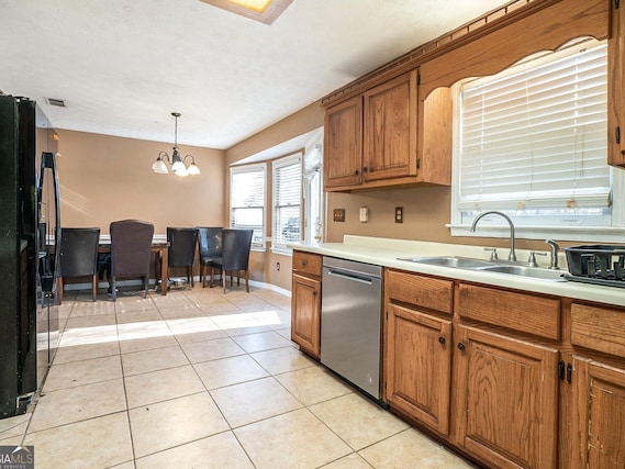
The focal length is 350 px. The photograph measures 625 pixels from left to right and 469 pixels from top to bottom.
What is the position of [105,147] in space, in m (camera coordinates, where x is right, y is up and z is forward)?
(-3.18, 1.34, 5.36)

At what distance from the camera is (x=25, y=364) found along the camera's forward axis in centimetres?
188

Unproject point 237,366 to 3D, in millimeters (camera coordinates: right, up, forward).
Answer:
(-548, -971, 2546)

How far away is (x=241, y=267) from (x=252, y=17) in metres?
3.49

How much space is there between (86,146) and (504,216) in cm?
570

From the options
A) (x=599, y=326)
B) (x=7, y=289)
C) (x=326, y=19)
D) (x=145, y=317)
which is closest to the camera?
(x=599, y=326)

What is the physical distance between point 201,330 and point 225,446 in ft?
6.06

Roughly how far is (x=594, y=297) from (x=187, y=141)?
575 cm

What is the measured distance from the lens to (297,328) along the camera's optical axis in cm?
281

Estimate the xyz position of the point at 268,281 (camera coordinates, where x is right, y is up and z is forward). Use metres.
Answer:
(-0.68, -0.74, 5.38)

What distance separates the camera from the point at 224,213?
6.38 metres

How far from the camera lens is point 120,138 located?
544cm

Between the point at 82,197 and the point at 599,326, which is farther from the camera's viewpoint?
the point at 82,197

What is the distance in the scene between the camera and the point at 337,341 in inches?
90.0

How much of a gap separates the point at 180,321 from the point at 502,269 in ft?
10.2

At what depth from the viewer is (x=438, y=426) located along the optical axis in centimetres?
160

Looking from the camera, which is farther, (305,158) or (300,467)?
(305,158)

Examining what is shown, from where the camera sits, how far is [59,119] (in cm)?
454

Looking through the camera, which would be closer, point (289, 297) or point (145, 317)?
point (145, 317)

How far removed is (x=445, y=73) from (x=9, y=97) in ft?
7.80

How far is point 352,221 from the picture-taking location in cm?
323

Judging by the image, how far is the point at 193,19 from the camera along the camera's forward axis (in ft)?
7.30

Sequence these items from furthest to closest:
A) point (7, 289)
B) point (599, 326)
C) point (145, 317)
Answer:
1. point (145, 317)
2. point (7, 289)
3. point (599, 326)
